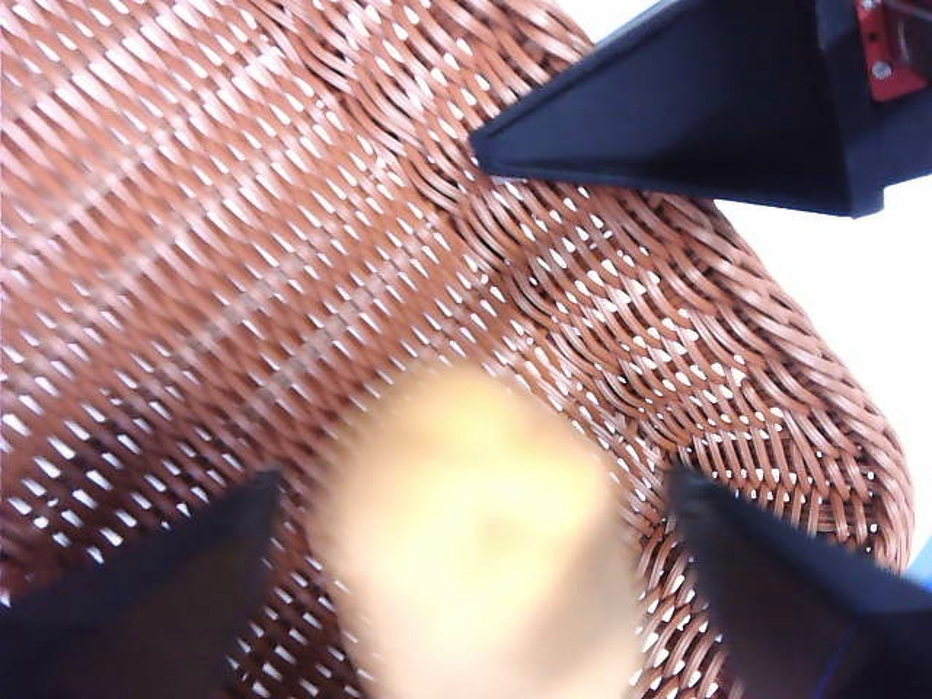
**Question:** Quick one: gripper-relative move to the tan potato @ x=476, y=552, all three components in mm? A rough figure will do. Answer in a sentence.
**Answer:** For the jaws to reach the tan potato @ x=476, y=552, they need to travel 0 millimeters to the right, 38 millimeters down and 27 millimeters forward.

